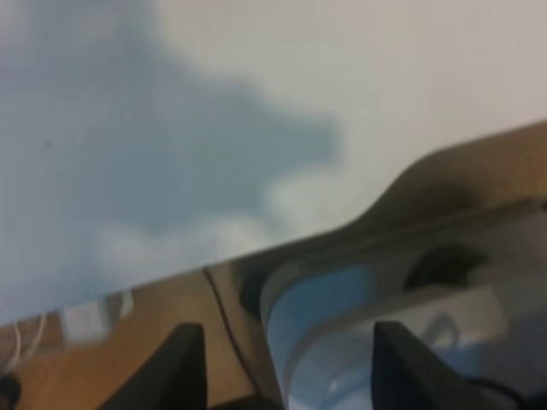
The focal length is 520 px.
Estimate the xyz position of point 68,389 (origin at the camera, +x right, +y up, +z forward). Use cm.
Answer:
(-30.1, -25.9, 75.1)

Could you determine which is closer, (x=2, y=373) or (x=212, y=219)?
(x=212, y=219)

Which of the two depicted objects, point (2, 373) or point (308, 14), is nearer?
point (308, 14)

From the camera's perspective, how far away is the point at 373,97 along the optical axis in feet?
0.857

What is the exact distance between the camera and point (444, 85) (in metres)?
0.264

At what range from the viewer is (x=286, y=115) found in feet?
0.845

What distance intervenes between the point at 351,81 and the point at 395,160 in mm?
46

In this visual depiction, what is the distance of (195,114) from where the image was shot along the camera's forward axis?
25.2cm

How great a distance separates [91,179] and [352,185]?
5.09 inches

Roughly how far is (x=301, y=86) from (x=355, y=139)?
3.8 centimetres

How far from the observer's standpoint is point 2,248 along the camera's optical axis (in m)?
0.250

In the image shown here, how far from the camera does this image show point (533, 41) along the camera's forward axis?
10.47 inches

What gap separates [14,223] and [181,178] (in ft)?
0.266

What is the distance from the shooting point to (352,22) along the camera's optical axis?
253mm

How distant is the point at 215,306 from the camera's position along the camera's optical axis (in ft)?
2.488

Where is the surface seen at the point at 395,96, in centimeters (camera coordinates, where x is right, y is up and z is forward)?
(5.9, 5.6, 26.2)

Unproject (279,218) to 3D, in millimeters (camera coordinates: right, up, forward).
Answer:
(0, -5, 265)

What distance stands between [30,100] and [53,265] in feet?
0.258

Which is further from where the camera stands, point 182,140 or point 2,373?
point 2,373

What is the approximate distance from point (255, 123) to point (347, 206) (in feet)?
0.209

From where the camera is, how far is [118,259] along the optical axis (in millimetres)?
257
